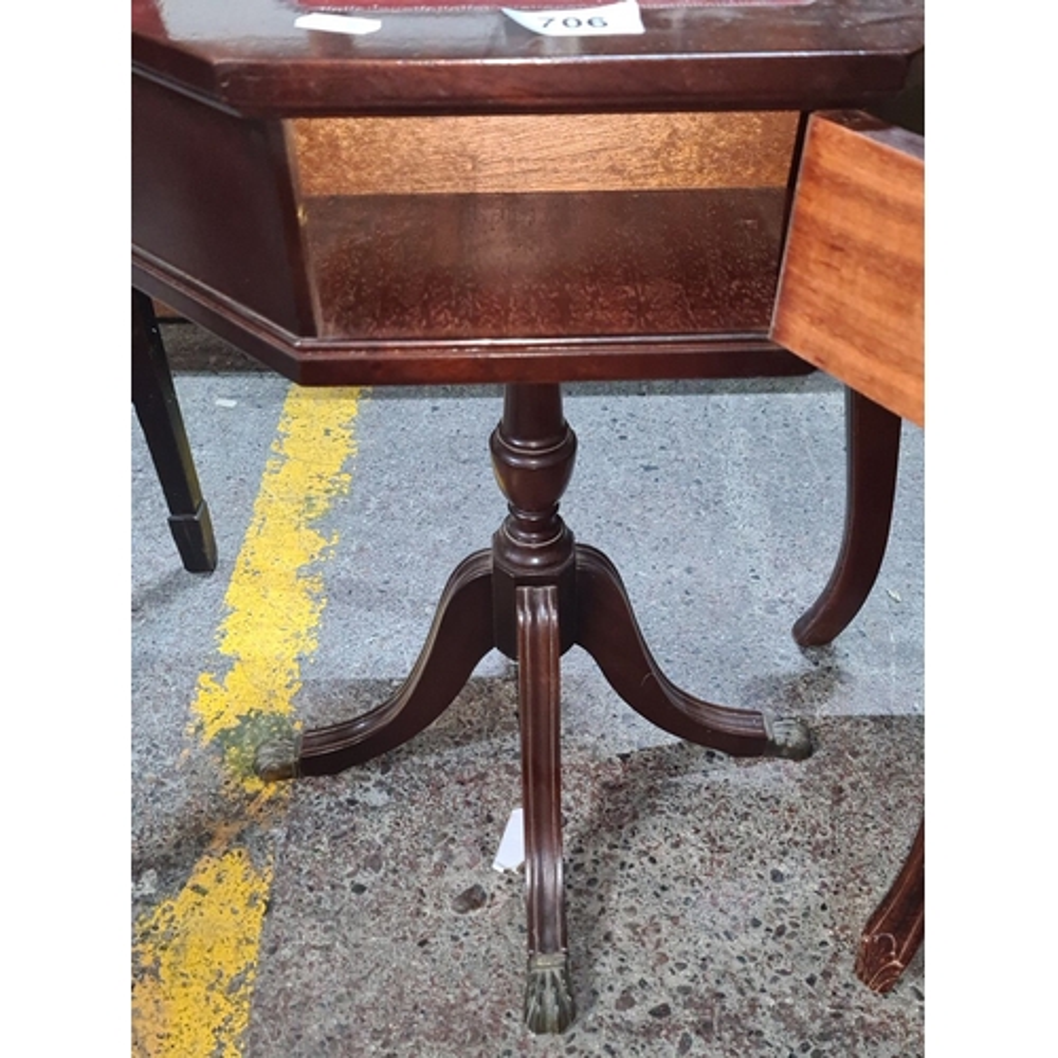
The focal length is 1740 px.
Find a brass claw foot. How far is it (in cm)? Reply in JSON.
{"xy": [549, 993], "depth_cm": 117.9}
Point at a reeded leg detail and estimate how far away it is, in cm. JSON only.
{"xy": [542, 811], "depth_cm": 123.5}
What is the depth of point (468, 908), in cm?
126.8
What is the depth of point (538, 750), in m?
1.23
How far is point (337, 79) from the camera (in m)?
0.84
